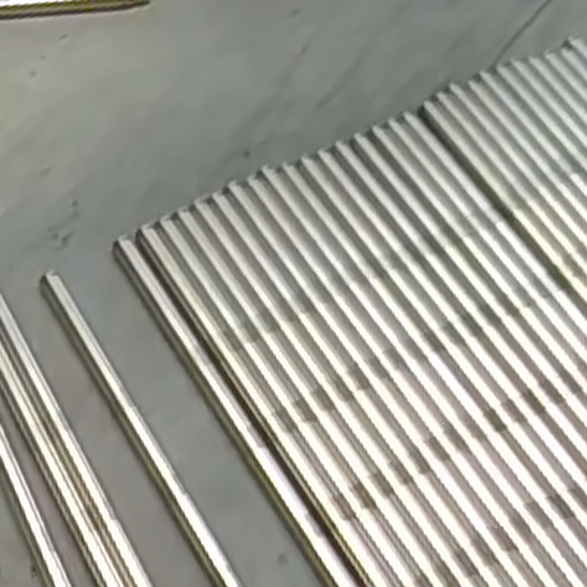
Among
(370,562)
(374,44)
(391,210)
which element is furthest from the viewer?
(374,44)

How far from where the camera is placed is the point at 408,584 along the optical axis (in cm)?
31.9

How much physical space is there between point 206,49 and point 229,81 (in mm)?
20

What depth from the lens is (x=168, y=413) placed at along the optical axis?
340 millimetres

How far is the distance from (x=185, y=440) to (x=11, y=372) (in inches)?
2.47

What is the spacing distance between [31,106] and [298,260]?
0.414ft

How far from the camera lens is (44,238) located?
373mm

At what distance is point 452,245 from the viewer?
40.1 cm

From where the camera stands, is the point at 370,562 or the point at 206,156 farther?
the point at 206,156

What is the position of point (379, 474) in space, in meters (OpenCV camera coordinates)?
(0.027, 0.059, 0.338)

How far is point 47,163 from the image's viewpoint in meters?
0.39

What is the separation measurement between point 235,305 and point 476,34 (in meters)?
0.19

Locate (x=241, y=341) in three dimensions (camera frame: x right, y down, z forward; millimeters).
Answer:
(-18, 17, 359)

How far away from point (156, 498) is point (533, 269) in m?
0.17

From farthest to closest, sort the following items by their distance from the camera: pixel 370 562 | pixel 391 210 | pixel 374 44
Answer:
pixel 374 44 → pixel 391 210 → pixel 370 562

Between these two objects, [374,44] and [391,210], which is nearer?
[391,210]

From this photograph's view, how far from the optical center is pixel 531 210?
1.369 ft

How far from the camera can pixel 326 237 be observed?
0.39 m

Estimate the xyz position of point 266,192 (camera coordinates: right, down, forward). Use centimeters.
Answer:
(-1.1, -3.8, 40.0)

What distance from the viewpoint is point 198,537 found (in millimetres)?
315

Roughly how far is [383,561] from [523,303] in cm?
11.8

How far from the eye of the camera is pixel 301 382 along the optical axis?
354 millimetres
